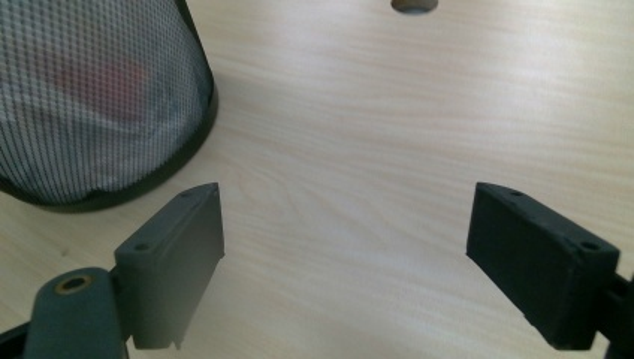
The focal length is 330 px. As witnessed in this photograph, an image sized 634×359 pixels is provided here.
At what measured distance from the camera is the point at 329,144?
257mm

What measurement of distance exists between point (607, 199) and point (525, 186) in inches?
1.88

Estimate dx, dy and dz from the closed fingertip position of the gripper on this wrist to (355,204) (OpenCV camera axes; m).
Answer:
(0.018, 0.011, 0.114)

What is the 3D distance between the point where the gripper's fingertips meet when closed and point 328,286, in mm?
103

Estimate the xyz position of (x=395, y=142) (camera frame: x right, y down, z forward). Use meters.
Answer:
(0.061, -0.028, 0.251)

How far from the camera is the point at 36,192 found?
0.232 m

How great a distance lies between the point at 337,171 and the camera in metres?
0.242

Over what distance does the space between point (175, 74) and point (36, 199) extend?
0.460ft

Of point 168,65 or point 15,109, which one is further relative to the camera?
point 168,65

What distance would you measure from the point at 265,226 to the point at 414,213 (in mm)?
102

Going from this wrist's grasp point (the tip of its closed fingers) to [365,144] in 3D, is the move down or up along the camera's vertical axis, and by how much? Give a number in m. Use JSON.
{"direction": "up", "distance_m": 0.034}

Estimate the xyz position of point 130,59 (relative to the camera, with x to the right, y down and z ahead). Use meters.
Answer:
(-0.117, -0.076, 0.203)

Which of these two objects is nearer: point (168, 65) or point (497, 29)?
point (168, 65)

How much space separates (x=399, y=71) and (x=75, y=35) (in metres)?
0.240

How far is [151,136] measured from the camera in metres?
0.237

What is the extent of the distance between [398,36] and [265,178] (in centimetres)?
20.0

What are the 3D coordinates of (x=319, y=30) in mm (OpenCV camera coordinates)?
(3, -157, 342)

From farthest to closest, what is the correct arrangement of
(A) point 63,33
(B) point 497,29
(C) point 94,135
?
(B) point 497,29 > (C) point 94,135 > (A) point 63,33

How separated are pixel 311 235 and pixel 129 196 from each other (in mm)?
145

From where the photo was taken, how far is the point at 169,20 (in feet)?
0.715

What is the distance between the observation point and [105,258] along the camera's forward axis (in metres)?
0.225

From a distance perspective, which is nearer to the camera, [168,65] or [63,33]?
[63,33]

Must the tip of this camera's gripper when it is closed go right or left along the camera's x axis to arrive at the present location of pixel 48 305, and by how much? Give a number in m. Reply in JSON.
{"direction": "left", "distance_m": 0.054}

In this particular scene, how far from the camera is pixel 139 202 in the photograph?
0.812 ft

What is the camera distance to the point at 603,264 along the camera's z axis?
0.205 ft

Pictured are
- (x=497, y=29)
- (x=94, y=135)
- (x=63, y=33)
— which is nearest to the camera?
(x=63, y=33)

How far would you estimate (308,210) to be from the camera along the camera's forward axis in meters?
0.227
